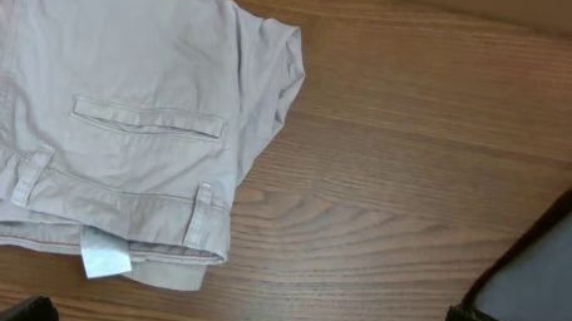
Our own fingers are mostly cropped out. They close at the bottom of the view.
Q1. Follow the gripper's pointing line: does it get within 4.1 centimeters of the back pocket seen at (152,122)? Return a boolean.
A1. False

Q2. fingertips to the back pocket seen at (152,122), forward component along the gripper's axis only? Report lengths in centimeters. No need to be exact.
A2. 26 centimeters

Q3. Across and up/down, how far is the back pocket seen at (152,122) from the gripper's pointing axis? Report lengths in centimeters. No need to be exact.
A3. Left: 9 centimeters; down: 4 centimeters

